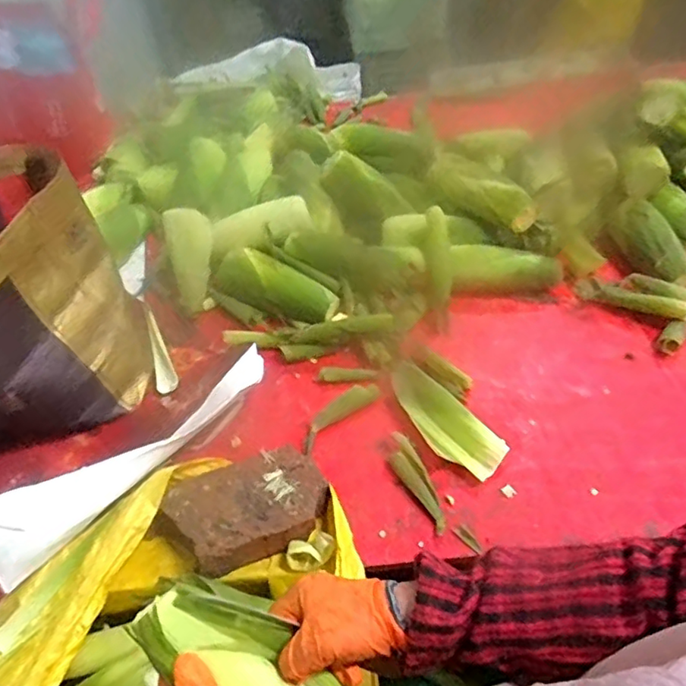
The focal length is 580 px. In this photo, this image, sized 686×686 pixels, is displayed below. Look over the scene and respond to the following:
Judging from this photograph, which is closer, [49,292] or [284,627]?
[284,627]

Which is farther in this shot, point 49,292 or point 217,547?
point 49,292

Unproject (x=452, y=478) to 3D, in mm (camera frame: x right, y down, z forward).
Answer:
(134, 169, 713)

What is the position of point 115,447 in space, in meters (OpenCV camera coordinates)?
(-0.296, 0.136, 0.727)

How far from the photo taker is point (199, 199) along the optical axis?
3.633 feet

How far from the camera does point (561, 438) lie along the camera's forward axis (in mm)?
755

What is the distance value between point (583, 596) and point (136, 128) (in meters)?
1.310

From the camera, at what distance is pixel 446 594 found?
0.397 meters

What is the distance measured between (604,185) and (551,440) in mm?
476

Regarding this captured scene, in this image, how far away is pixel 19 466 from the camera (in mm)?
722

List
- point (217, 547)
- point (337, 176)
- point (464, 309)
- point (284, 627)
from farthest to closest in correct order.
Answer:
point (337, 176), point (464, 309), point (217, 547), point (284, 627)

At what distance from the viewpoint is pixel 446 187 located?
3.321 feet

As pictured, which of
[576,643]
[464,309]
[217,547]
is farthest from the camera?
[464,309]

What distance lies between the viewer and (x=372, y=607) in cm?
40.6

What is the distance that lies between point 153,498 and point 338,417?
26.4cm

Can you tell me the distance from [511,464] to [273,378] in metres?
0.344

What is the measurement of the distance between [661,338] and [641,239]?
20.2 centimetres

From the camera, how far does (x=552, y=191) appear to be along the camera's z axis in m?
1.038

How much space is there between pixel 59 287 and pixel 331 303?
384 mm

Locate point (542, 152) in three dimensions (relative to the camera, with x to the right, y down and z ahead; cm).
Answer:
(32.2, -30.4, 101.3)

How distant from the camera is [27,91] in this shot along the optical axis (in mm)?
1220

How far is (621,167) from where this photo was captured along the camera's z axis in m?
1.000

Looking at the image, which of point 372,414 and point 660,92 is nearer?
point 372,414
